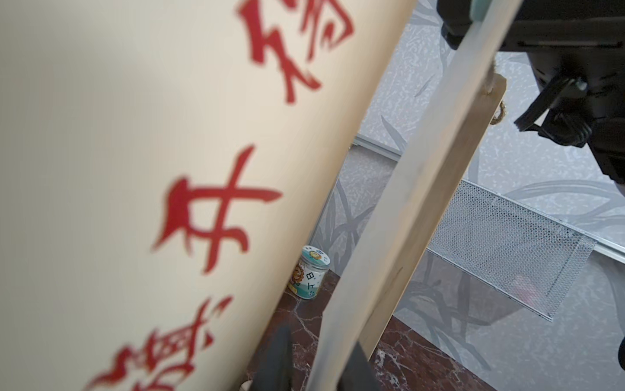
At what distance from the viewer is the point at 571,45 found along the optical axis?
110mm

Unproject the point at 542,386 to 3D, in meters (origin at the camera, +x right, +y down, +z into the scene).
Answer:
(0.535, 0.411, 0.711)

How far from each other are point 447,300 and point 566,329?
248mm

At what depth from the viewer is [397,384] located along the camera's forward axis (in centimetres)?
57.1

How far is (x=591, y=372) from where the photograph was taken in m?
0.667

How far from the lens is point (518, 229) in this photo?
2.276ft

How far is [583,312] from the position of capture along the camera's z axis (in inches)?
26.28

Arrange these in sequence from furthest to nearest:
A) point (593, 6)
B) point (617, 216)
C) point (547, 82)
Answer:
point (617, 216), point (547, 82), point (593, 6)

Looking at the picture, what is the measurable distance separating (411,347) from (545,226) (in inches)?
15.71

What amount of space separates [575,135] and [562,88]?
0.220 ft

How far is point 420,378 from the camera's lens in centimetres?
61.6

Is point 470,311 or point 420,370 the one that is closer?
point 420,370

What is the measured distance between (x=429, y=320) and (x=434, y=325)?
0.015 meters

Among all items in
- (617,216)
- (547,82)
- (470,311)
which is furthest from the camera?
(470,311)

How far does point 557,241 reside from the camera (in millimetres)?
650

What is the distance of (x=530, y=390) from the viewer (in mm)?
721

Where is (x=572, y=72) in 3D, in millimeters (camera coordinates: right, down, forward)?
(126, -56, 136)

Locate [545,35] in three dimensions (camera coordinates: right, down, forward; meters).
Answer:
(0.092, -0.059, 0.110)

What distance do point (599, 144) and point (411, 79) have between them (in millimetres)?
684

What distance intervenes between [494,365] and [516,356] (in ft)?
0.184

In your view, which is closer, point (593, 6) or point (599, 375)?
point (593, 6)

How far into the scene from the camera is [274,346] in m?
0.085
